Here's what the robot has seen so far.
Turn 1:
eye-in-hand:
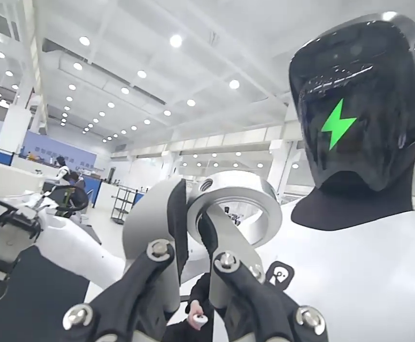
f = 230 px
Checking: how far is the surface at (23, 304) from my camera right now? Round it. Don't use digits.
three feet

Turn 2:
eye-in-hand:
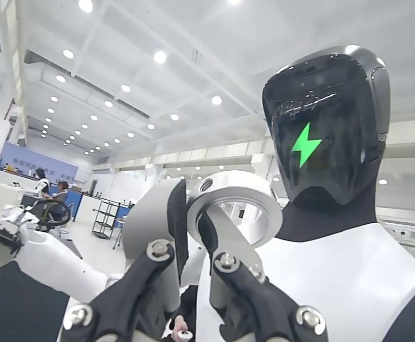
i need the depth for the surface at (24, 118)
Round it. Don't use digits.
twenty-two feet

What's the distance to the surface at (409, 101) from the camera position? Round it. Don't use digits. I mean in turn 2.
twelve feet

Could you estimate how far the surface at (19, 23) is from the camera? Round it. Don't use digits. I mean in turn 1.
sixteen feet

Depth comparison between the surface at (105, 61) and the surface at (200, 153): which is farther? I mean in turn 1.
the surface at (200, 153)

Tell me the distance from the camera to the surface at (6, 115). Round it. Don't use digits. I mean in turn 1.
twenty feet

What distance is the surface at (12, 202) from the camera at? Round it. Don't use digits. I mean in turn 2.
three feet

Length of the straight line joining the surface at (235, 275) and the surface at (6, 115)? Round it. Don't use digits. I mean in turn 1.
twenty-eight feet

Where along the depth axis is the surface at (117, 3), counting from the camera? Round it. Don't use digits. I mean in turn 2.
twelve feet

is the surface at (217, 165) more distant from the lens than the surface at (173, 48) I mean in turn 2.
yes

